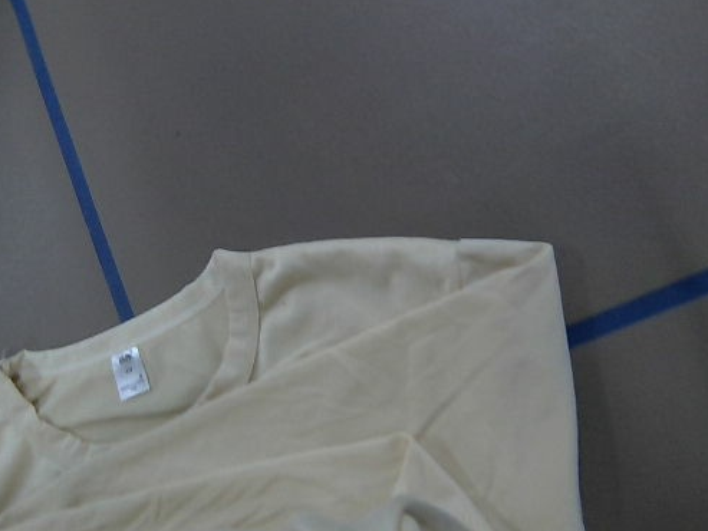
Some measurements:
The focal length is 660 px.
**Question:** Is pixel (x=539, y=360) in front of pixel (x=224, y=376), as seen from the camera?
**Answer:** yes

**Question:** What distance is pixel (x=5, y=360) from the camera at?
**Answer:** 0.40 m

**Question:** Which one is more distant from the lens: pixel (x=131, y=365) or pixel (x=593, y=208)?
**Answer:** pixel (x=131, y=365)

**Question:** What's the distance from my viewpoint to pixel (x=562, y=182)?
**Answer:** 0.31 m

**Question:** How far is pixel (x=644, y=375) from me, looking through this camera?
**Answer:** 0.30 m

